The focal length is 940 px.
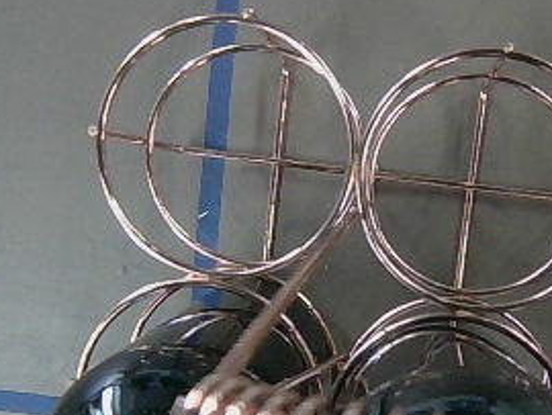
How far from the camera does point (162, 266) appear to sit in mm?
444

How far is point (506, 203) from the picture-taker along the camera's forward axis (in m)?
0.416

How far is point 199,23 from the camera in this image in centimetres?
43.2

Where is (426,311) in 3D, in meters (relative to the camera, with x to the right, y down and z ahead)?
(0.067, 0.046, 0.417)

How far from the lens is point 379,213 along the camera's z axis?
426 mm

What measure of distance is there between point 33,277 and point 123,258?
43 mm

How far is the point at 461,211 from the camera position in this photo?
0.419 meters

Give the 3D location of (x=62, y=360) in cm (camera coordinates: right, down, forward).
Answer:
(-9.9, 7.2, 45.4)

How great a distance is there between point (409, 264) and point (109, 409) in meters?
0.186

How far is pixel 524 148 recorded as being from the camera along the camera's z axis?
0.414 meters

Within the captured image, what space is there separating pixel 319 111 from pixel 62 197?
125 mm

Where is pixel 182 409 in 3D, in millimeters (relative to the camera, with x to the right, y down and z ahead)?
(-12, 25, 118)

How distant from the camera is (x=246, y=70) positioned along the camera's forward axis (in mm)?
435

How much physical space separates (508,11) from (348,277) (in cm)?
13.7

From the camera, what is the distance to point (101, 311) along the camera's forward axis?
45.0 centimetres

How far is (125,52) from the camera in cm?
44.5
